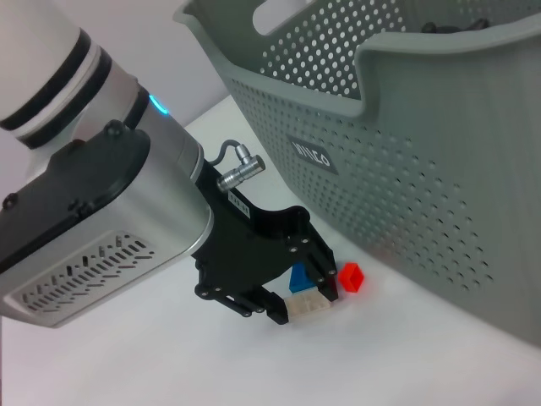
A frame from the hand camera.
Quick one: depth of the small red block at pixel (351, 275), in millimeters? I'd say 362 millimeters.
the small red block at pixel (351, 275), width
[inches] 0.7 inches wide.
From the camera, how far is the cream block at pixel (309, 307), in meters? I'd say 0.371 meters.
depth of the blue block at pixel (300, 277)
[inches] The camera is 15.4 inches from the blue block at pixel (300, 277).
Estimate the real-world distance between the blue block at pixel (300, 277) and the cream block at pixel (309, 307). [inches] Somewhere around 1.1 inches.
